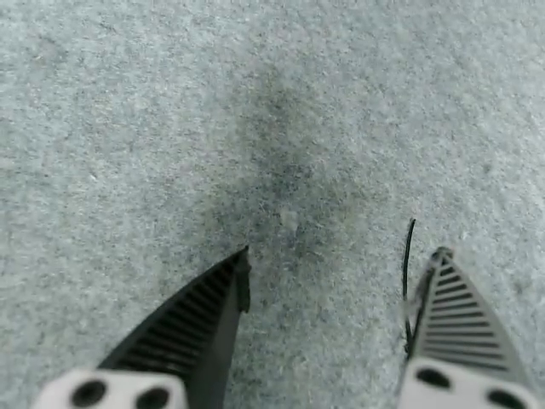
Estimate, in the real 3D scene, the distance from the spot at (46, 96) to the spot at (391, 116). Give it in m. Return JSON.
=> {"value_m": 0.206}
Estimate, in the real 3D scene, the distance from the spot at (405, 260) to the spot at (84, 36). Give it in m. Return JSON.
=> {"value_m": 0.221}
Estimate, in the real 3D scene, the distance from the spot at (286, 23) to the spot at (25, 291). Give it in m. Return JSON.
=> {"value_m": 0.226}
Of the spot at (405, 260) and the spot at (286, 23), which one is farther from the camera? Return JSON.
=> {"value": "spot at (286, 23)"}
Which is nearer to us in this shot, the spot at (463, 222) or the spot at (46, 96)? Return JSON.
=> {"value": "spot at (46, 96)"}
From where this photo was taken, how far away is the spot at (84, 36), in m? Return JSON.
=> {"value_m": 0.219}
